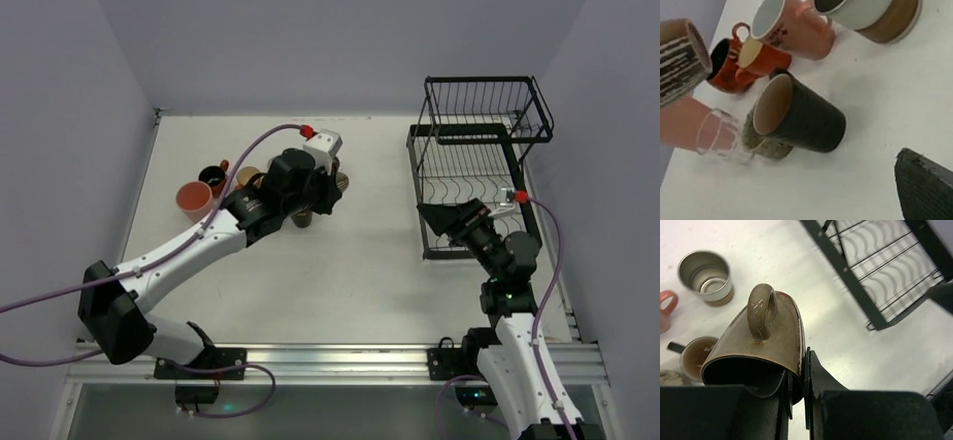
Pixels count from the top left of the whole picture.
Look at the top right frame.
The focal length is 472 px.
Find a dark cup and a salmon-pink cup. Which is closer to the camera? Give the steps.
Dark cup: at (800, 114), depth ~ 45.0 cm
Salmon-pink cup: at (669, 123), depth ~ 63.8 cm
Comparison: 45.0 < 63.8
Closer: dark cup
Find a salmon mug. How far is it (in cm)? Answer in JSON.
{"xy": [795, 24], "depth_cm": 53.1}
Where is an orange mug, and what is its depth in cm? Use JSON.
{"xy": [744, 63], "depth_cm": 63.1}
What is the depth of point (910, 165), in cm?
13.4
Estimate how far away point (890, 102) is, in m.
0.45
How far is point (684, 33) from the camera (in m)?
0.30
